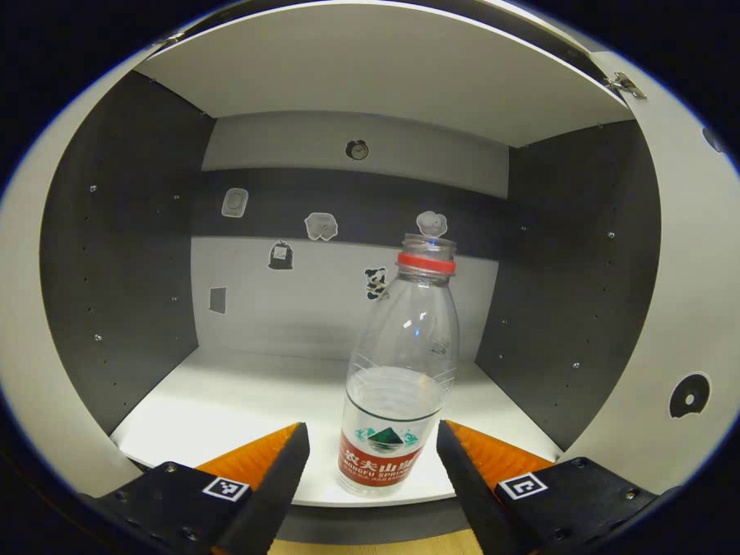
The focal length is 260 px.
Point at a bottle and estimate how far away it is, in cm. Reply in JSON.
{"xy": [399, 371], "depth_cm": 12.4}
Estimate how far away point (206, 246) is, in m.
0.330
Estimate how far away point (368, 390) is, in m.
0.128
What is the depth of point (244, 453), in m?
0.094
